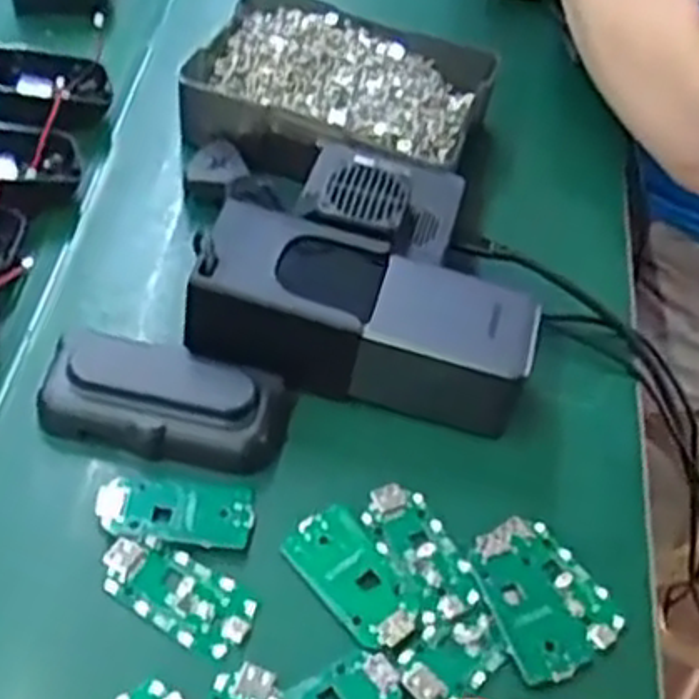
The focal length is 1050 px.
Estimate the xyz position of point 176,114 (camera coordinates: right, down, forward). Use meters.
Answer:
(-0.098, -0.133, 0.592)

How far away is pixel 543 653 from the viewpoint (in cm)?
42.6

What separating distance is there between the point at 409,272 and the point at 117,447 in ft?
0.503

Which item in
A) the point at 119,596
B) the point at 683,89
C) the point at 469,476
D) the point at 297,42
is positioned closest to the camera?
the point at 119,596

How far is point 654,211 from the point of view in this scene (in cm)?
73.8

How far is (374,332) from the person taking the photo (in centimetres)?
46.2

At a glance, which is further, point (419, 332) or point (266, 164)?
point (266, 164)

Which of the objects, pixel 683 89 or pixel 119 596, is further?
pixel 683 89

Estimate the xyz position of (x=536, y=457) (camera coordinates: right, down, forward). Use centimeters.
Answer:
(8.8, 5.1, 49.8)

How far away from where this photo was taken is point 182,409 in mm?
459

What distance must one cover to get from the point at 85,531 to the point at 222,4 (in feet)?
1.239

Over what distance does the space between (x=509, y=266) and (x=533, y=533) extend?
0.149m

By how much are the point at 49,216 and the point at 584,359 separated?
0.955ft

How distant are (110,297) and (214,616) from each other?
17.7cm

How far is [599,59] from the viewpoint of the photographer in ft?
1.938

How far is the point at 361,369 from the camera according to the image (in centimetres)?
49.5

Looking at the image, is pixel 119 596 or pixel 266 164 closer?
pixel 119 596

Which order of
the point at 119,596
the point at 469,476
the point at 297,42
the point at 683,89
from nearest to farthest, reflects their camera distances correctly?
1. the point at 119,596
2. the point at 469,476
3. the point at 683,89
4. the point at 297,42

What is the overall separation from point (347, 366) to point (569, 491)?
118 mm

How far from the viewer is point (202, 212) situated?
572 mm

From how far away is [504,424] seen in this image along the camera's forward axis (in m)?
0.507

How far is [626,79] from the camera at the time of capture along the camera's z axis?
1.907 ft

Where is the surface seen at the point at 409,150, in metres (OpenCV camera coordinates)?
(0.034, -0.111, 0.584)
